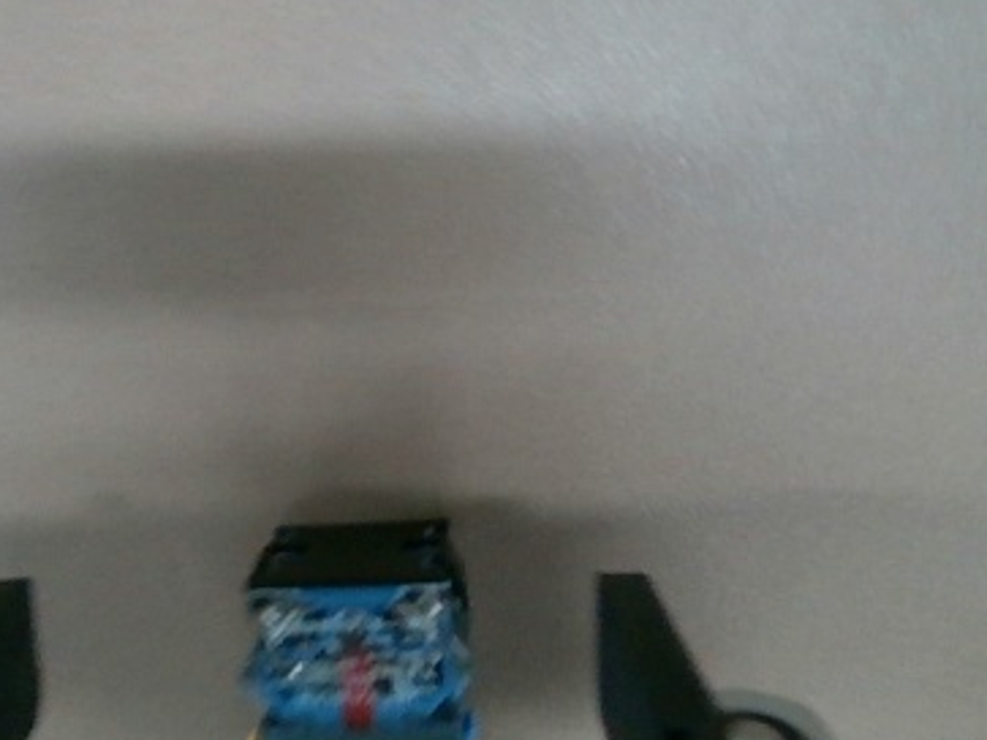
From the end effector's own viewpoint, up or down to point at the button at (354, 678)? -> Down
